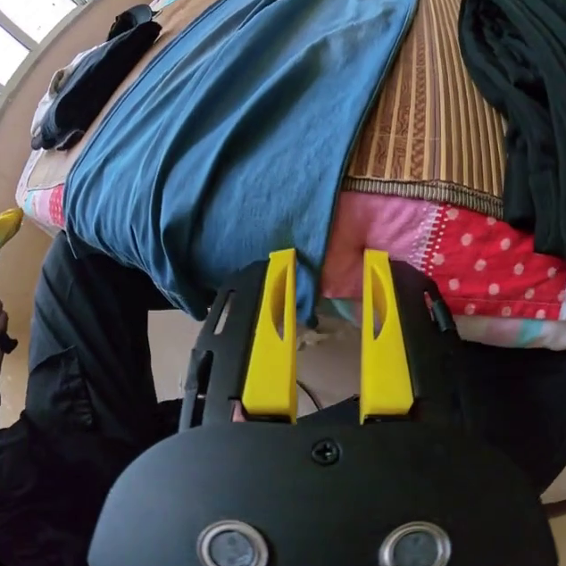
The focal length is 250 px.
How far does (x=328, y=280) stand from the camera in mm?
199

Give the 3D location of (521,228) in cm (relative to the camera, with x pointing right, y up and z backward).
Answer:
(16.8, 3.5, -12.3)

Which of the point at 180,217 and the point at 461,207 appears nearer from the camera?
the point at 461,207

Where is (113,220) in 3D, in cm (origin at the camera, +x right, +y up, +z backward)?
(-23.0, 7.6, -29.5)

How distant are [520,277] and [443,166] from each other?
4.04 inches

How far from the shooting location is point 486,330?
6.13 inches

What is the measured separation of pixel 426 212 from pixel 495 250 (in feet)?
0.20

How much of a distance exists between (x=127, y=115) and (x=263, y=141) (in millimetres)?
321

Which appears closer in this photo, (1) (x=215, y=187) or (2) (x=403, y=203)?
(2) (x=403, y=203)

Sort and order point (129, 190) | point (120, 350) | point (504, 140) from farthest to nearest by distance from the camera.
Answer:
point (120, 350)
point (129, 190)
point (504, 140)

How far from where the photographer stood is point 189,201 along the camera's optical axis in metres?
0.22

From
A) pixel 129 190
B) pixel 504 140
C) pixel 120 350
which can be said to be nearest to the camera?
pixel 504 140

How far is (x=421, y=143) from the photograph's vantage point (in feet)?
0.51

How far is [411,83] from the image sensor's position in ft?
0.55

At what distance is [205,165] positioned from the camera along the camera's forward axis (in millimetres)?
219

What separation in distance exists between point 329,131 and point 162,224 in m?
0.18

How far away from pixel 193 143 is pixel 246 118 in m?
0.07

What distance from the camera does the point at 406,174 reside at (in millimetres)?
158

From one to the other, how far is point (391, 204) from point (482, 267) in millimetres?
82

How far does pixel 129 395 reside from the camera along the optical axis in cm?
39.1

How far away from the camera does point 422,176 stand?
15.3 centimetres

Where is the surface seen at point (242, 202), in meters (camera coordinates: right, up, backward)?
(-0.036, 0.067, -0.206)
